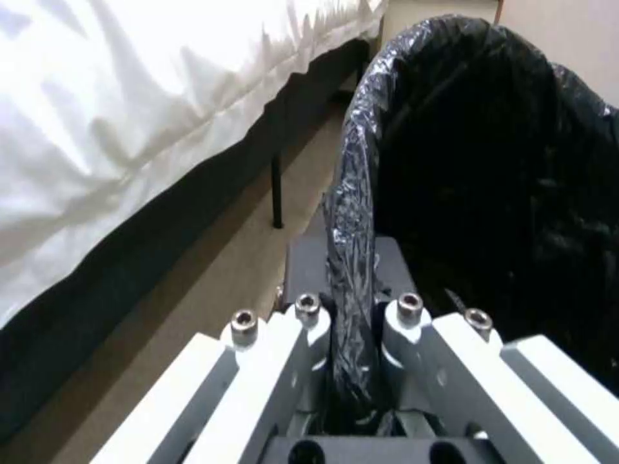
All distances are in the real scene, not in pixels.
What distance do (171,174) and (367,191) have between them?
12.75 inches

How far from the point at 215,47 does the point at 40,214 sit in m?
0.225

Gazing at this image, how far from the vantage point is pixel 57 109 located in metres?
0.240

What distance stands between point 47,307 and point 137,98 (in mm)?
175

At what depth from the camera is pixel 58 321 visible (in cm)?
31.4

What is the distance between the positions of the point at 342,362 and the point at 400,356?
0.016 metres

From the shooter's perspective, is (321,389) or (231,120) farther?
(231,120)

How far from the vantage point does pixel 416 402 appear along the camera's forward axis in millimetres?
86

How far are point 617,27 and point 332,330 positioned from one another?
5.746ft

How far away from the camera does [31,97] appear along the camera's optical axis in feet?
0.735

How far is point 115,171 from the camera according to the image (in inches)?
11.77

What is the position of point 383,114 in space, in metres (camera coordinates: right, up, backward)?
(0.031, 0.036, -0.130)

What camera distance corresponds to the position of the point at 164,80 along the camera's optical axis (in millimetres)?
322

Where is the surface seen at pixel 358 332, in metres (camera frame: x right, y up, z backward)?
(0.014, -0.022, -0.091)

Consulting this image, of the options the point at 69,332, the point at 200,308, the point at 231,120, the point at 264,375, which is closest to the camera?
the point at 264,375

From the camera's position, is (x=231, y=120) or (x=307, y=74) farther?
(x=307, y=74)

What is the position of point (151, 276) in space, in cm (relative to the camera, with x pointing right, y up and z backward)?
(-21.3, -4.7, -42.9)

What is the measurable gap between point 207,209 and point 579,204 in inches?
18.64

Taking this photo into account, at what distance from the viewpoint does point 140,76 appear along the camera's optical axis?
11.74 inches

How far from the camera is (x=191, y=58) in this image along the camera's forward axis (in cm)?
34.7

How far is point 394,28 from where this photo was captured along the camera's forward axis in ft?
3.833

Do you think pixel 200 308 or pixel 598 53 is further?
pixel 598 53

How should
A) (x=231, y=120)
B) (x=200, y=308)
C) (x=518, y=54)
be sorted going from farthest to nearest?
1. (x=200, y=308)
2. (x=231, y=120)
3. (x=518, y=54)
